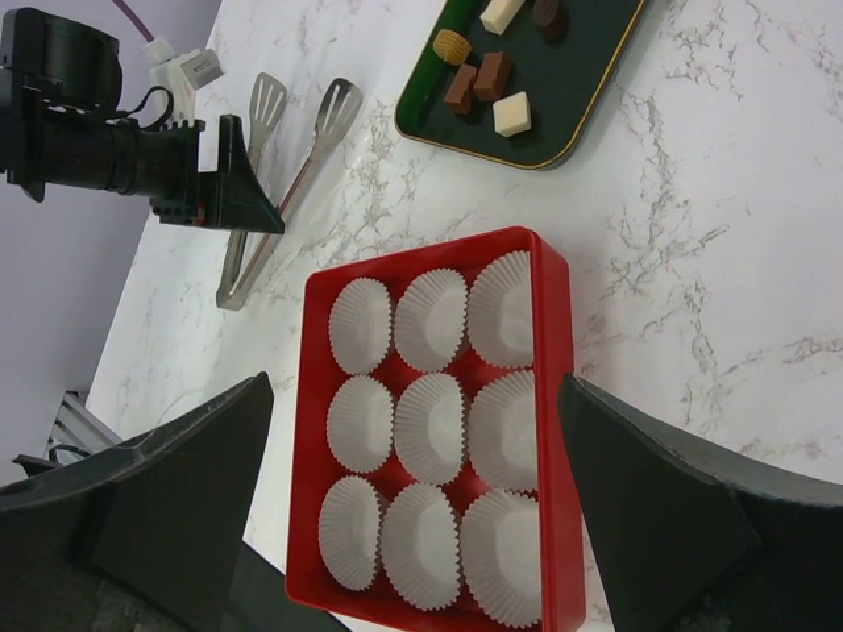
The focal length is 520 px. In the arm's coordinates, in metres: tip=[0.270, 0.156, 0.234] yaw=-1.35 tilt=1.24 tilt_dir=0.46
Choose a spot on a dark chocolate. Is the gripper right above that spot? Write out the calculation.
Dark chocolate: pixel (495, 69)
Spot straight below the gripper: (612, 434)
Error right in the picture ≈ -0.052 m
Error up in the picture ≈ 0.292 m
Picture right, in the arm's axes = (cos(yaw), sin(yaw)) = (cos(-1.35), sin(-1.35)) = (0.219, -0.976)
Picture up, in the arm's axes = (-sin(yaw), cos(yaw)) = (0.976, 0.219)
Move = error right × picture right + error up × picture up = -0.052 × (0.219, -0.976) + 0.292 × (0.976, 0.219) = (0.274, 0.115) m
New position = tip + move = (0.270, 0.156) + (0.274, 0.115) = (0.544, 0.271) m
Distance to move = √(0.274² + 0.115²) = 0.297 m
Lined up (within 0.02 m)? 0.297 ≥ 0.02, so no
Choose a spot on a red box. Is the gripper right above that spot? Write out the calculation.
Red box: pixel (318, 470)
Spot straight below the gripper: (612, 434)
Error right in the picture ≈ -0.219 m
Error up in the picture ≈ -0.020 m
Picture right, in the arm's axes = (cos(yaw), sin(yaw)) = (cos(-1.35), sin(-1.35)) = (0.219, -0.976)
Picture up, in the arm's axes = (-sin(yaw), cos(yaw)) = (0.976, 0.219)
Move = error right × picture right + error up × picture up = -0.219 × (0.219, -0.976) + (-0.020) × (0.976, 0.219) = (-0.067, 0.209) m
New position = tip + move = (0.270, 0.156) + (-0.067, 0.209) = (0.203, 0.365) m
Distance to move = √((-0.067)² + 0.209²) = 0.219 m
Lined up (within 0.02 m)? 0.219 ≥ 0.02, so no
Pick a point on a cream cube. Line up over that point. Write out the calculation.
Cream cube: pixel (510, 111)
Spot straight below the gripper: (612, 434)
Error right in the picture ≈ -0.042 m
Error up in the picture ≈ 0.244 m
Picture right, in the arm's axes = (cos(yaw), sin(yaw)) = (cos(-1.35), sin(-1.35)) = (0.219, -0.976)
Picture up, in the arm's axes = (-sin(yaw), cos(yaw)) = (0.976, 0.219)
Move = error right × picture right + error up × picture up = -0.042 × (0.219, -0.976) + 0.244 × (0.976, 0.219) = (0.229, 0.094) m
New position = tip + move = (0.270, 0.156) + (0.229, 0.094) = (0.499, 0.250) m
Distance to move = √(0.229² + 0.094²) = 0.248 m
Lined up before moving (within 0.02 m)? 0.248 ≥ 0.02, so no
